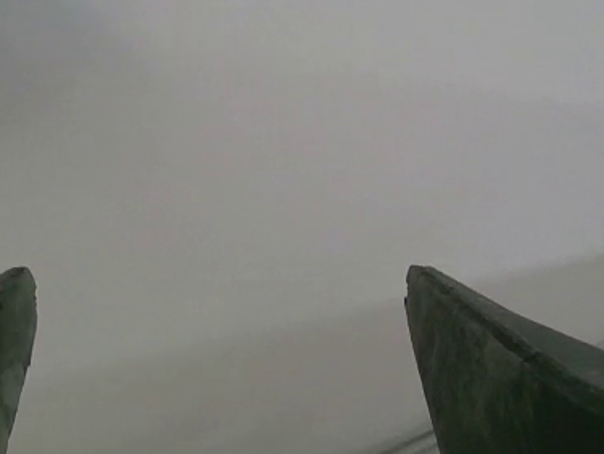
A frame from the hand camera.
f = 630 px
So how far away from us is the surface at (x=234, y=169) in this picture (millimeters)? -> 342 millimeters, roughly.
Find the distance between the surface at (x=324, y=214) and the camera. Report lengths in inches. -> 16.1 inches from the camera.
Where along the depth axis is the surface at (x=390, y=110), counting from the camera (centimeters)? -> The depth is 34.5 centimeters.
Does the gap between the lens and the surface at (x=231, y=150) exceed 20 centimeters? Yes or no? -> Yes
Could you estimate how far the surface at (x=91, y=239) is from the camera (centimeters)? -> Looks like 35.1 centimeters.
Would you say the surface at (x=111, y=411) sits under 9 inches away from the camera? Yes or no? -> No
